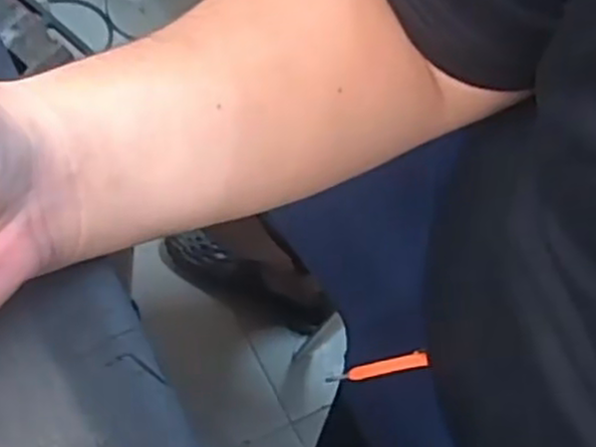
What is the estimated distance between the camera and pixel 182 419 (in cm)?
26.4

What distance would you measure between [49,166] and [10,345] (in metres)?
0.076

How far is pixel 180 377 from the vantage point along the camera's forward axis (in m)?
1.000

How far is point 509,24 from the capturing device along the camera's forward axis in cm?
32.8

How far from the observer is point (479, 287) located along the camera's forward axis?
1.334ft

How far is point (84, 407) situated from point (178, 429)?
38mm

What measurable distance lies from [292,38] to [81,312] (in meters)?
0.152

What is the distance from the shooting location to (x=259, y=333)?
1.064m

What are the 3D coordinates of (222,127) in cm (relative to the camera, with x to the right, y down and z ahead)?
(-3.3, -3.8, 30.0)

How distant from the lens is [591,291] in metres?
0.289

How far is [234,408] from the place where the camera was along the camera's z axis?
1.008 meters

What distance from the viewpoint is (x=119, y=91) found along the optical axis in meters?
0.268

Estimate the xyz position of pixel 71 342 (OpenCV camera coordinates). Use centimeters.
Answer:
(-9.1, 4.7, 26.8)

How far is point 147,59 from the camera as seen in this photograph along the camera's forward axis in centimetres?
28.6

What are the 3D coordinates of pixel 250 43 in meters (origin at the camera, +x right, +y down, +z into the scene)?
(-0.023, -0.075, 0.319)

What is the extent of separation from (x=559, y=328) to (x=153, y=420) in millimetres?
179
